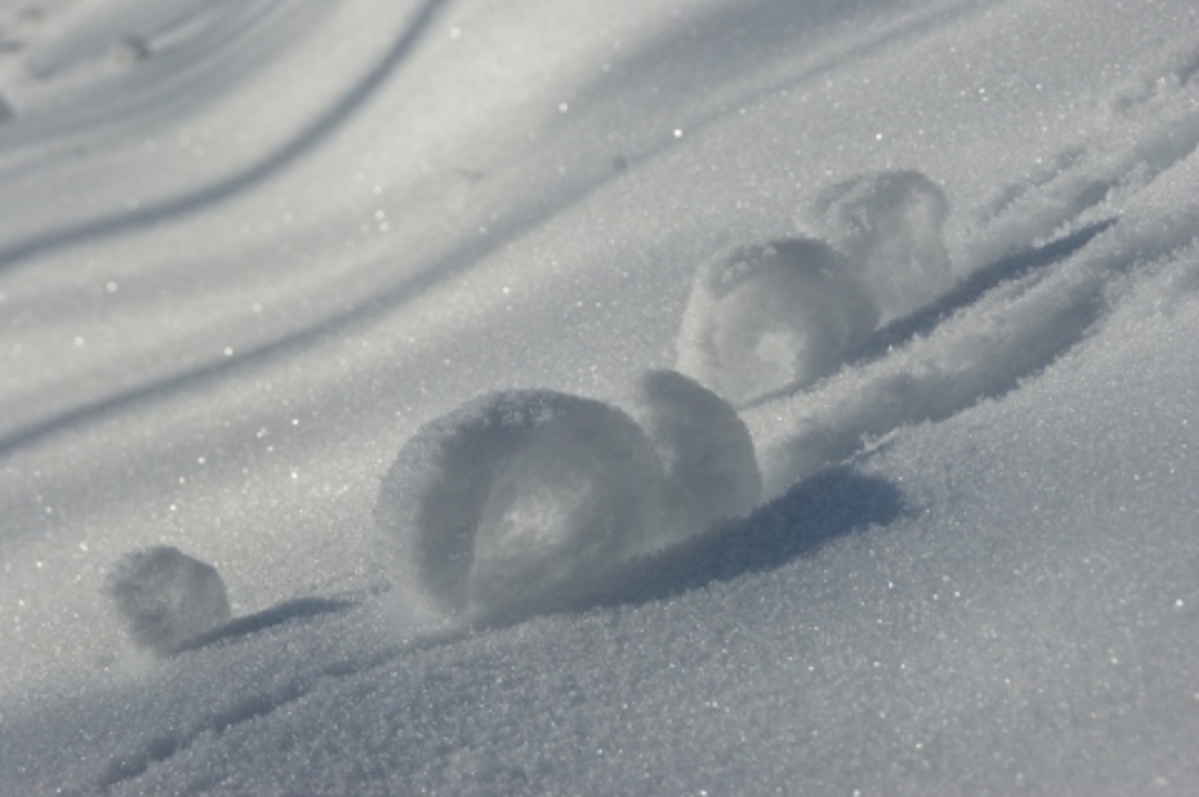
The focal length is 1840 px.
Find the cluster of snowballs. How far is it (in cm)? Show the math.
Location: (595, 458)
Opposite edges: (161, 653), (940, 248)
Apparent span = sqrt((940 - 161)^2 + (653 - 248)^2) = 878 px
Actual span ≈ 45.0 cm
Distance from the camera = focal length * actual span / apparent span = 1840 * 45.0 / 878 = 94.3 cm
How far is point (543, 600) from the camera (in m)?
0.92
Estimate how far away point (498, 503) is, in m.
0.91
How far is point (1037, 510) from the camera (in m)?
0.89
